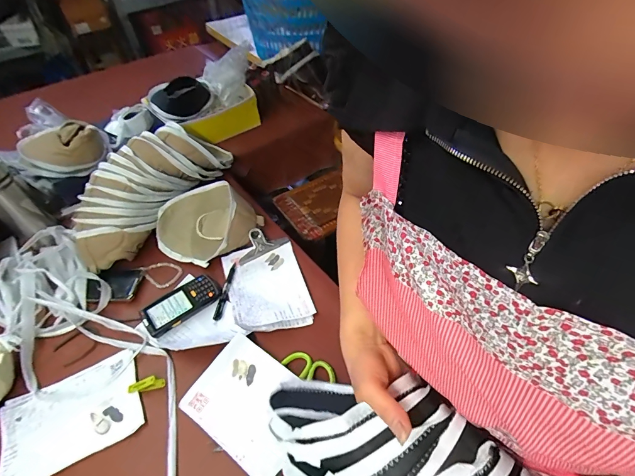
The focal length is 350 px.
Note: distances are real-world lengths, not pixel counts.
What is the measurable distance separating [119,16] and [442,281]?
2.21 m

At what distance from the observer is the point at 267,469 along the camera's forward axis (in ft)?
1.60

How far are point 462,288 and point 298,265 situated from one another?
529mm

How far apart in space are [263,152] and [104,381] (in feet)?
2.44

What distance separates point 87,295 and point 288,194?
2.152 feet

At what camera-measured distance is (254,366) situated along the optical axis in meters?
0.60

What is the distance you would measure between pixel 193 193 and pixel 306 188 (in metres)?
0.47

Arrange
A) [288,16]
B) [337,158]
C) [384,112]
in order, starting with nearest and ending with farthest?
1. [384,112]
2. [288,16]
3. [337,158]

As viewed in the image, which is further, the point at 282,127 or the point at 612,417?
the point at 282,127

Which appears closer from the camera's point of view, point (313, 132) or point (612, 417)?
point (612, 417)

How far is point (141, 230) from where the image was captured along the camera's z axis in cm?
76.1

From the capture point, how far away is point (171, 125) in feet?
2.84

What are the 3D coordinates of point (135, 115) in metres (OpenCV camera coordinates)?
(-0.464, -0.313, 0.897)

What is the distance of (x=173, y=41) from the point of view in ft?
6.61

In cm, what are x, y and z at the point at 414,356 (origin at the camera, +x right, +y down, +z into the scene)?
(10.0, 12.3, 36.4)

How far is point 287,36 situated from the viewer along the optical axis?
3.842ft

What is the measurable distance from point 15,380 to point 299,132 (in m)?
0.96

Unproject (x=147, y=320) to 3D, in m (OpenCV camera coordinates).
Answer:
(-0.321, 0.156, 0.664)

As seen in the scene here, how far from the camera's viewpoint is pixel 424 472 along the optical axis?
0.31 meters

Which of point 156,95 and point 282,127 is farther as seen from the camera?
point 282,127

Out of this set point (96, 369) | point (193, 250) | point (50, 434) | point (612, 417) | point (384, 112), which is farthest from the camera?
point (193, 250)

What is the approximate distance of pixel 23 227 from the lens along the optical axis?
803 mm

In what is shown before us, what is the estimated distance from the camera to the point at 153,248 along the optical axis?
782 mm
